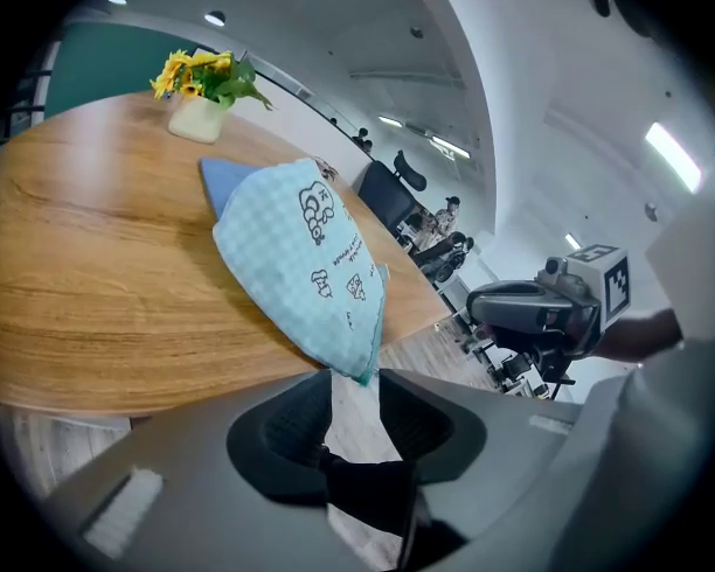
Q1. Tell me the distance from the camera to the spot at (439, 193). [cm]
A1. About 430.5 cm.

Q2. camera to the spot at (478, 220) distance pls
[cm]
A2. Its depth is about 379.1 cm.

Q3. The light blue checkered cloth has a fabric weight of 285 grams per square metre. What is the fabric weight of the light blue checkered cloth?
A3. The fabric weight of the light blue checkered cloth is 285 grams per square metre.

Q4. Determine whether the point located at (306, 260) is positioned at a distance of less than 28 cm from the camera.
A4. Yes.

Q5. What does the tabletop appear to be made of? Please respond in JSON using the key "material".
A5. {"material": "wood"}

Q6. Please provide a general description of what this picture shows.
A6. The picture is a wide-angle view past a dark gripper toward a wooden table holding a folded light blue checkered cloth, a darker blue item and a vase of yellow flowers, with a second hand-held device and an indoor workspace in the background.

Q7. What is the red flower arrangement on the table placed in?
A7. The flowers are in fact yellow, and they are placed in a pale, cream-coloured vase.

